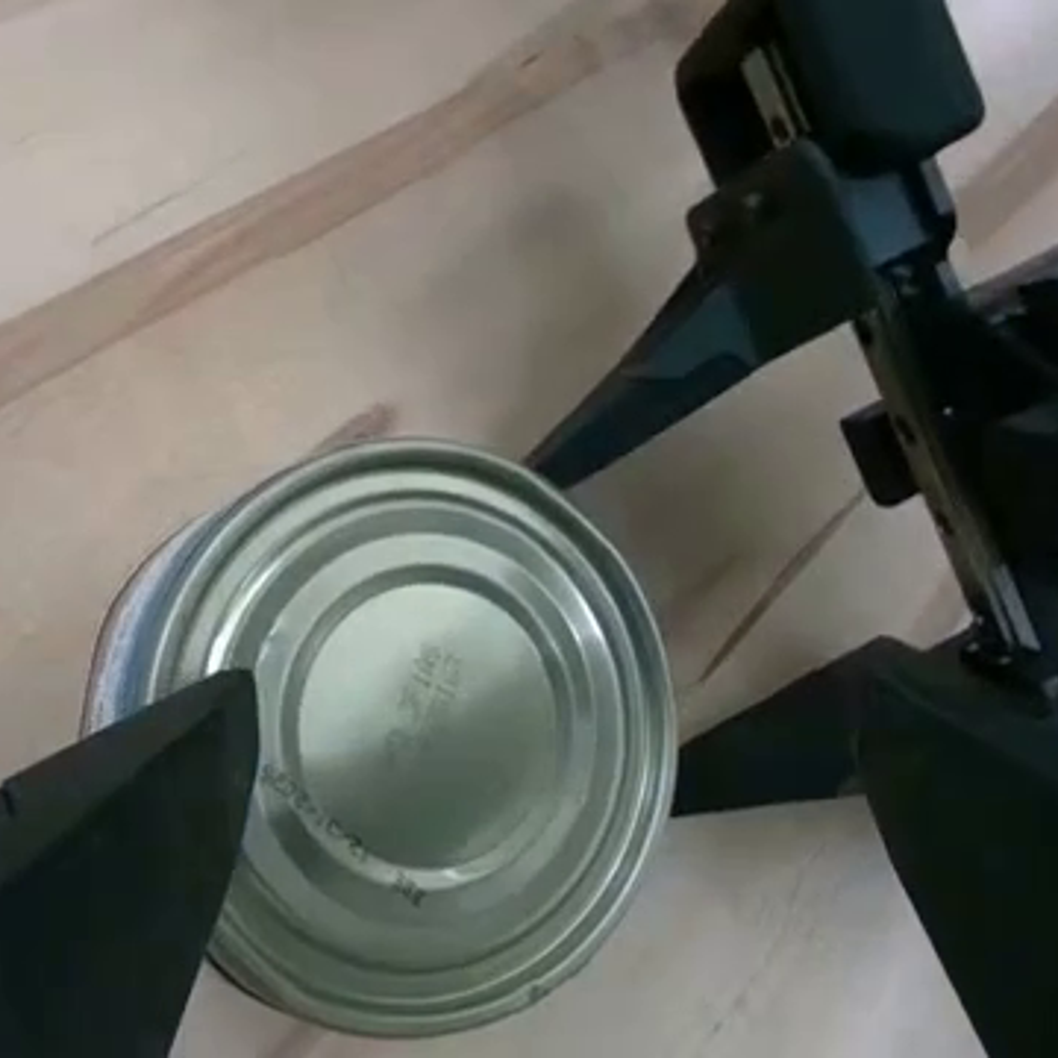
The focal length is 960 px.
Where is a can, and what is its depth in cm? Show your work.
Location: (412, 721)
Edges: (266, 482), (545, 993)
Size in the image = √((545 − 266)² + (993 − 482)²) = 582 px
Actual size ≈ 7.6 cm
Depth = focal length × actual size ÷ size in the image = 960 × 7.6 ÷ 582 = 12.5 cm
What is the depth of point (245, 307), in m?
0.17
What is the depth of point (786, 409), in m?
0.23
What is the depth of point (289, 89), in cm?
18.2
